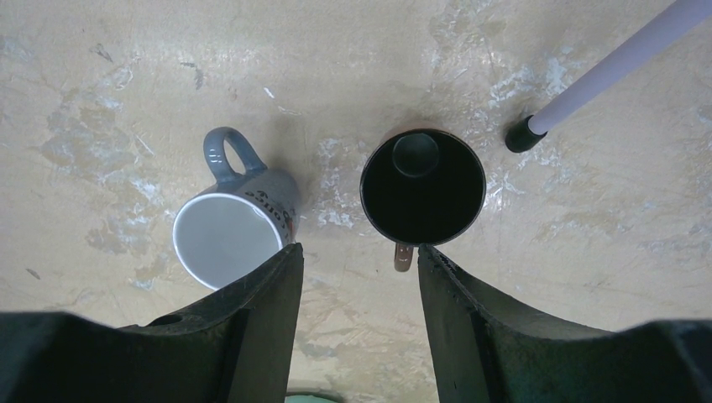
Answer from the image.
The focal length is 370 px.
Suppose a check flags an error unless the upright grey mug at pixel column 231, row 227 sits right of the gripper from the camera's view. Would the check pass?
Options: no | yes

no

Counting objects from the left edge of the photo, would the upright dark mug at pixel column 421, row 186 be counted before the upright grey mug at pixel column 231, row 227?
Options: no | yes

no

If a tool sits on the right side of the upright dark mug at pixel column 421, row 186 in the camera's view and pushes it sideways, will the upright dark mug at pixel column 421, row 186 move away from the gripper?
Options: no | yes

no

